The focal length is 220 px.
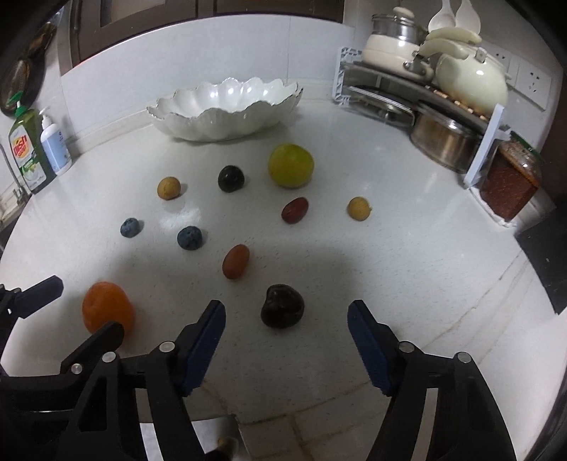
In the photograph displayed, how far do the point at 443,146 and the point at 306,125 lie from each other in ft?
0.866

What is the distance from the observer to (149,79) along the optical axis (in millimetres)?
324

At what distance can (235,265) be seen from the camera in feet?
0.521

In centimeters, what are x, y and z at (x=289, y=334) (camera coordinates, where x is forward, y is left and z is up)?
(14.0, -0.2, -6.1)

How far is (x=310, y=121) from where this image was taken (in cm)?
38.2

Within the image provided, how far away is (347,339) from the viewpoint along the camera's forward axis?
138mm

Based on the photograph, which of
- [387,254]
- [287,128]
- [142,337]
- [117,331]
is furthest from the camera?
[287,128]

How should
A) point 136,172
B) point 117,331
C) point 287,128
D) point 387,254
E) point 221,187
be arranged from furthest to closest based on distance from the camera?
point 287,128
point 136,172
point 221,187
point 387,254
point 117,331

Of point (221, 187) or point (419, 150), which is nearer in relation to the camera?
point (221, 187)

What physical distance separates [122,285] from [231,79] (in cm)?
48.9

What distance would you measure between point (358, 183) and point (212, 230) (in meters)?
0.179

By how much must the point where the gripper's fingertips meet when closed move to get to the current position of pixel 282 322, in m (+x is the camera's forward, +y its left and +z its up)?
(0.002, 0.004, -0.013)

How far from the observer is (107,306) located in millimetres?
108

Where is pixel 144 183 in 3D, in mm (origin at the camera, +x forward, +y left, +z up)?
(244, 193, 82)

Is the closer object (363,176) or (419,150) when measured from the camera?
(363,176)

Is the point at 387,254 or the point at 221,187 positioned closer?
the point at 387,254

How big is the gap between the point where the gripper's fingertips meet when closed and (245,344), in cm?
4.3

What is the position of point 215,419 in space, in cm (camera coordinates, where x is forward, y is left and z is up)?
(9.9, 4.4, -11.0)

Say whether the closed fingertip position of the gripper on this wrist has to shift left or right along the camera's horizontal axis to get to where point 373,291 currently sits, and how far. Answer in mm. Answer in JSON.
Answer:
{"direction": "right", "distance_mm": 68}

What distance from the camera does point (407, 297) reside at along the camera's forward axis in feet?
0.520

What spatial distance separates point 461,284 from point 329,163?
221mm

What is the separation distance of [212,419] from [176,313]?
82 mm

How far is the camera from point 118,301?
117 mm

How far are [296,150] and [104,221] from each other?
0.244 metres

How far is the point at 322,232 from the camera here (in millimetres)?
199

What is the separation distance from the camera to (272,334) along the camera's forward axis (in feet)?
0.457

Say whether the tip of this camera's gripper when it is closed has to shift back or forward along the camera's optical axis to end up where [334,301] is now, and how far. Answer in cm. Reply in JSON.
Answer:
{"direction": "forward", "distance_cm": 2.7}
